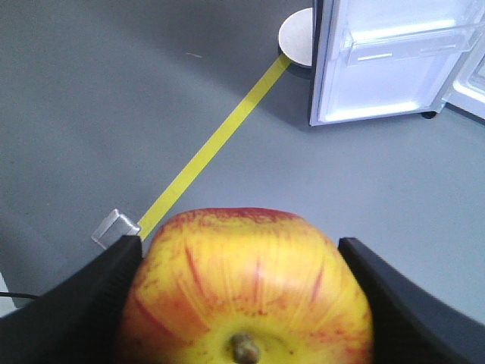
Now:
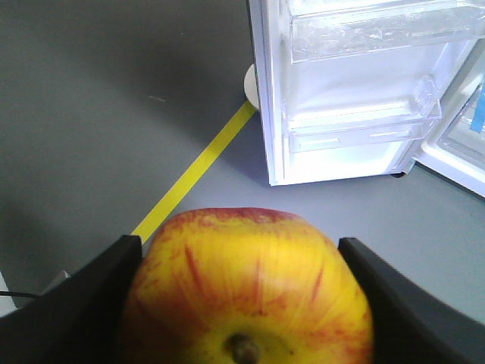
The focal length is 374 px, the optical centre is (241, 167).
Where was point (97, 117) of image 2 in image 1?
[137, 73]
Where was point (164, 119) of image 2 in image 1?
[202, 73]
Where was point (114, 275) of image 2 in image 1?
on the gripper
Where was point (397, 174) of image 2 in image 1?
[429, 114]
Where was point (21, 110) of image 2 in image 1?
[62, 68]
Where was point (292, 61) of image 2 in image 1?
out of view
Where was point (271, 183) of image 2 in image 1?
[312, 123]
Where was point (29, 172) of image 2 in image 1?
[76, 123]
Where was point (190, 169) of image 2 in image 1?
[230, 117]
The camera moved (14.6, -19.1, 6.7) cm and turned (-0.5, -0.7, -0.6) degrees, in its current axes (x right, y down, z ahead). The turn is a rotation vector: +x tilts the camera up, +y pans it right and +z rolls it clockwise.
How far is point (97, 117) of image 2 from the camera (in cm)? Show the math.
Same point in image 1: (137, 73)
Lens distortion: small
With the camera's turn undone = (137, 73) rotated by (0.5, 0.7, 0.6) degrees = (143, 69)
Disparity in y = 69 - 117 = -48 px
Pixels from centre = 69 - 167 = -98 px
Depth = (focal length × move down - pixels from centre × move ahead) / disparity = (374 × (-19.1) - (-98) × 6.7) / (-48) = (-7143.4 - (-656.6)) / (-48) = -6486.8 / (-48) = 135.1 cm
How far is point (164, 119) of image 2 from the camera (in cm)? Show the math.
Same point in image 1: (202, 73)
Lens distortion: small
With the camera's turn undone = (202, 73) rotated by (0.5, 0.7, 0.6) degrees = (208, 69)
Disparity in y = 69 - 119 = -50 px
Pixels from centre = 69 - 167 = -98 px
Depth = (focal length × move down - pixels from centre × move ahead) / disparity = (374 × (-19.1) - (-98) × 6.7) / (-50) = (-7143.4 - (-656.6)) / (-50) = -6486.8 / (-50) = 129.7 cm
